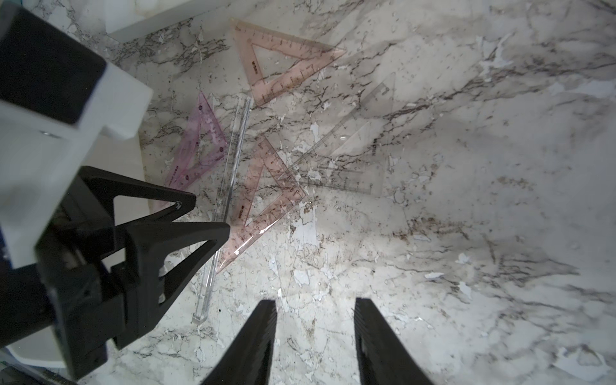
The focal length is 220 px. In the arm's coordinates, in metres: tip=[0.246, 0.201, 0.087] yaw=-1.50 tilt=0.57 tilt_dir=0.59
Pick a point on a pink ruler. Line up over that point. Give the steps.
Pink ruler: at (183, 175)
Spot straight below the gripper: (341, 261)
Gap right in the image ~ -0.166 m
Gap up in the image ~ 0.068 m
Image right, in the arm's axes = (cos(yaw), sin(yaw)) = (cos(-1.50), sin(-1.50)) = (0.071, -0.997)
Image up, in the arm's axes = (-sin(yaw), cos(yaw)) = (0.997, 0.071)
Move = gap right * image right + gap up * image up = -0.166 * (0.071, -0.997) + 0.068 * (0.997, 0.071) = (0.056, 0.170) m
New position = tip + move = (0.246, 0.201) + (0.056, 0.170) = (0.302, 0.371) m
Distance to move = sqrt(0.056**2 + 0.170**2) = 0.179 m
Lined up to begin with (within 0.02 m)? 0.179 >= 0.02, so no
